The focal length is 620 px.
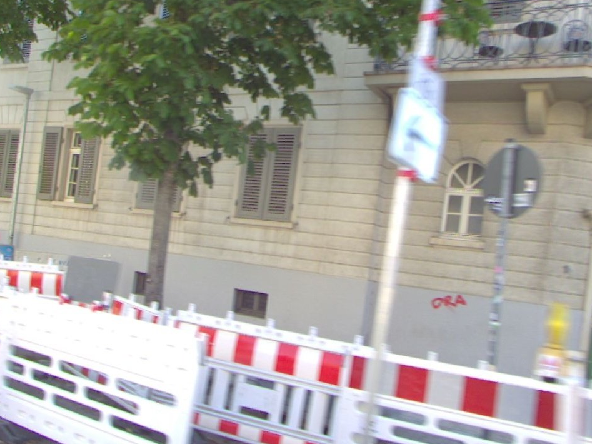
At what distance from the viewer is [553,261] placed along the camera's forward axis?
926cm

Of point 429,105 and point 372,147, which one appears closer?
point 429,105

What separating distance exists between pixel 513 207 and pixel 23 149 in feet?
42.6

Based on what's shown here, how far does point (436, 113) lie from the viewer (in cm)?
330

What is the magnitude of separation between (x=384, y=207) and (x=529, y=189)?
554cm

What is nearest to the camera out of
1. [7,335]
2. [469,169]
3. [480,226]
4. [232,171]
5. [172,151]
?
[7,335]

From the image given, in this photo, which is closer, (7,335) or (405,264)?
(7,335)

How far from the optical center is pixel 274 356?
5277 mm

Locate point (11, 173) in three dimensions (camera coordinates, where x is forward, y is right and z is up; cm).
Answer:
(1555, -724, 118)

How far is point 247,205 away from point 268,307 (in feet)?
6.33

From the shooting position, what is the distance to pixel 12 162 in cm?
1572

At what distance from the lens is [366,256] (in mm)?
10400

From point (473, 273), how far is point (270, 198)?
3.85 m

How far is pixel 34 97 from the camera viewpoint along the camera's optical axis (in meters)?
15.0

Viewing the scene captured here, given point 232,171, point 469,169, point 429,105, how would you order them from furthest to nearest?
1. point 232,171
2. point 469,169
3. point 429,105

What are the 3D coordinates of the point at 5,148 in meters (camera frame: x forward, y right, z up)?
(15.75, -7.46, 1.80)

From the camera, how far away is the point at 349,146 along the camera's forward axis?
10744mm

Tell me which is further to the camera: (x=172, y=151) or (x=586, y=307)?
(x=586, y=307)

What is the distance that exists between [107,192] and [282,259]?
15.5 ft

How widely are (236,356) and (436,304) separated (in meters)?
5.36

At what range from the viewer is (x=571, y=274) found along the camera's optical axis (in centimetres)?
928

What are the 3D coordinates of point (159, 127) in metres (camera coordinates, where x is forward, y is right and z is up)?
(6.86, -1.52, 1.00)

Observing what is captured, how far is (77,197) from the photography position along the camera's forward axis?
1391 cm
